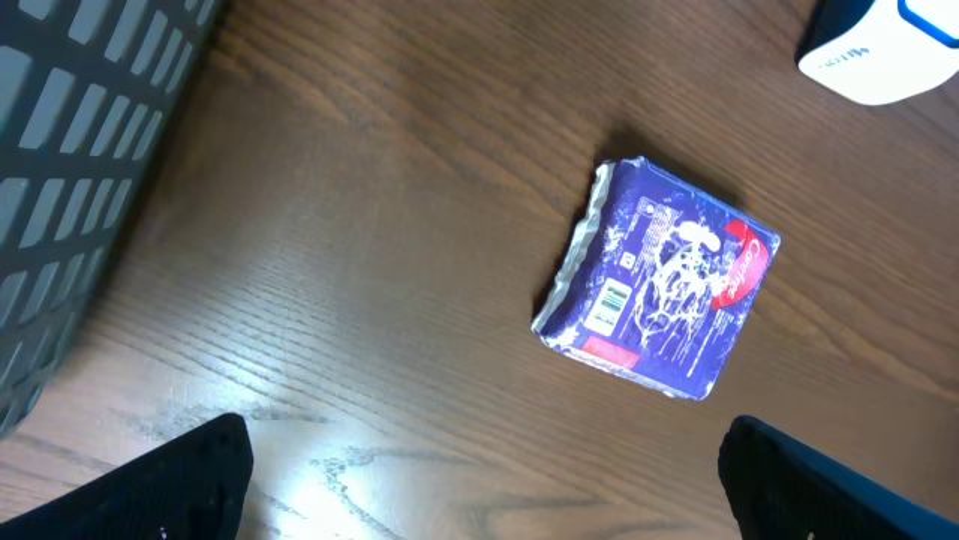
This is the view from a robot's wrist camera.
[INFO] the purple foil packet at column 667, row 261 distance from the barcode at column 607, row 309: 0.05 metres
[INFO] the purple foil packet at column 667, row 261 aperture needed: 0.12 metres
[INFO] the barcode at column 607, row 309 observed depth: 0.30 metres
